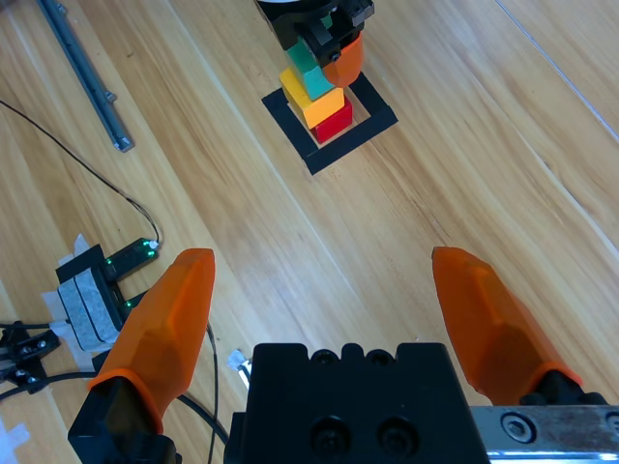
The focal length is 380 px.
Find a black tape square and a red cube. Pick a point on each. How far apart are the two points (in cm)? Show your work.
Black tape square: pixel (291, 133), depth ≈ 39.0 cm
Red cube: pixel (336, 124), depth ≈ 36.5 cm
Difference in the image plane ≈ 4.4 cm
Depth difference = 39.0 - 36.5 = 2.5 cm
Total distance = sqrt(difference in the image plane^2 + depth difference^2) = sqrt(4.4^2 + 2.5^2) = 5.1 cm
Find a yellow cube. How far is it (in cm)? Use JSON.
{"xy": [310, 104], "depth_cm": 31.5}
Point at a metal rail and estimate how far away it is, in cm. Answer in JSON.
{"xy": [87, 81], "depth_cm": 41.2}
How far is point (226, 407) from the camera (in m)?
0.36
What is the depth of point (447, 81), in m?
0.38
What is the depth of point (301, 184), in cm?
38.1
